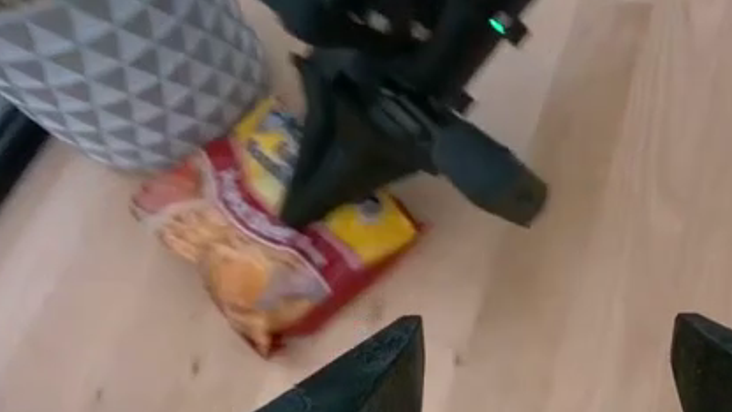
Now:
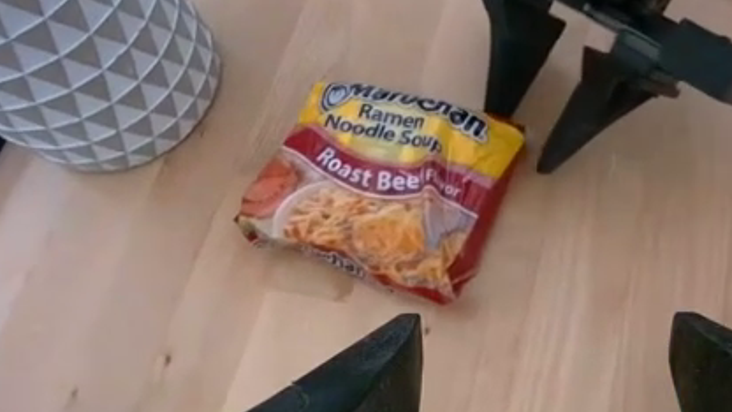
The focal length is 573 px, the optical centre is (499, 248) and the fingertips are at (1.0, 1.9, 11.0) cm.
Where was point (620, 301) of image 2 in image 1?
[654, 346]
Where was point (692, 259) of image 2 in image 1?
[728, 306]
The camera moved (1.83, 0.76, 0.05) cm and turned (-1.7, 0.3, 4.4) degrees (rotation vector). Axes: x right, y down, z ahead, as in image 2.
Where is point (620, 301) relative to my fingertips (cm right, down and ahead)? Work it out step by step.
Match in image 1: (654, 346)
Lens distortion: small
Corrected for the turn = (654, 346) rotated by (1.7, -0.3, -4.4) degrees = (656, 317)
Disparity in x = 656 - 620 = 36 px
Pixels from centre = 656 - 499 = 157 px
Depth = (focal length * move right - pixels from centre * move ahead) / disparity = (573 * 1.83 - 157 * 0.05) / 36 = (1048.59 - 7.85) / 36 = 1040.74 / 36 = 28.9 cm
Right of the camera = (x - centre x) * depth / focal length = (620 - 499) * 28.9 / 573 = 6.1 cm
Down from the camera = (y - centre y) * depth / focal length = (301 - 248) * 28.9 / 573 = 2.7 cm
Offset = (right, down, depth) - fingertips = (6.1, 2.7, 28.9) - (1.0, 1.9, 11.0) = (5.1, 0.8, 17.9) cm
Would closing now pinch that exact spot? no
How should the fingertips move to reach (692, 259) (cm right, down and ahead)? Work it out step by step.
Match in image 1: (728, 306)
Lens distortion: small
Corrected for the turn = (728, 306) rotated by (1.7, -0.3, -4.4) degrees = (727, 271)
Disparity in x = 727 - 692 = 35 px
Pixels from centre = 727 - 499 = 228 px
Depth = (focal length * move right - pixels from centre * move ahead) / disparity = (573 * 1.83 - 228 * 0.05) / 35 = (1048.59 - 11.4) / 35 = 1037.19 / 35 = 29.6 cm
Right of the camera = (x - centre x) * depth / focal length = (692 - 499) * 29.6 / 573 = 10.0 cm
Down from the camera = (y - centre y) * depth / focal length = (259 - 248) * 29.6 / 573 = 0.6 cm
Offset = (right, down, depth) - fingertips = (10.0, 0.6, 29.6) - (1.0, 1.9, 11.0) = (9.0, -1.3, 18.6) cm
Would closing now pinch that exact spot? no
